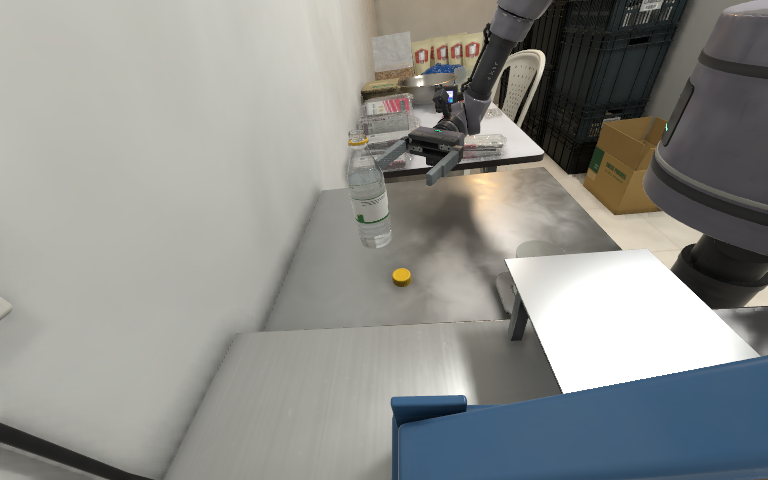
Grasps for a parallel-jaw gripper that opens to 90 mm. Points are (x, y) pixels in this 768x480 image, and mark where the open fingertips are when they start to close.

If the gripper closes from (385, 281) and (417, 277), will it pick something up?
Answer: Yes

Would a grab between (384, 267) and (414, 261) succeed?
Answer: No

